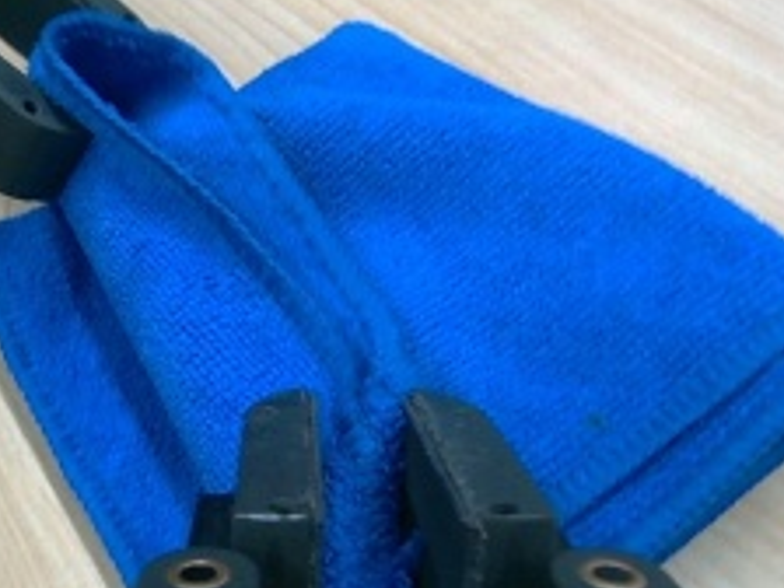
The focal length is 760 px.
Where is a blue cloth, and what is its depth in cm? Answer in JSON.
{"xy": [302, 260], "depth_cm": 12.8}
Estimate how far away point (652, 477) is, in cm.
10.9
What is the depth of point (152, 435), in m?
0.14
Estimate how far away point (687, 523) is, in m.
0.11
